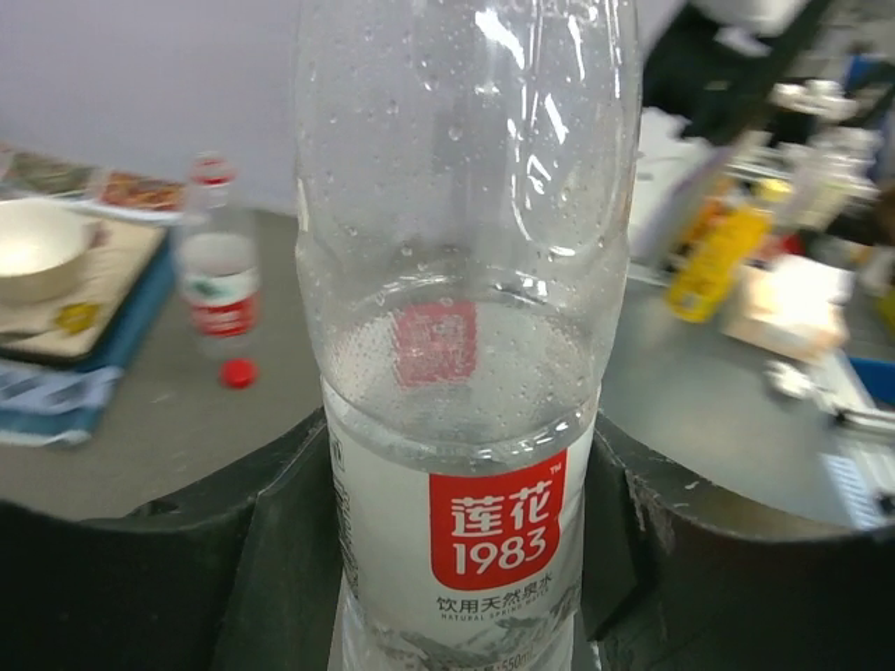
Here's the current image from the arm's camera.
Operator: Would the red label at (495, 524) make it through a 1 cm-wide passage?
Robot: no
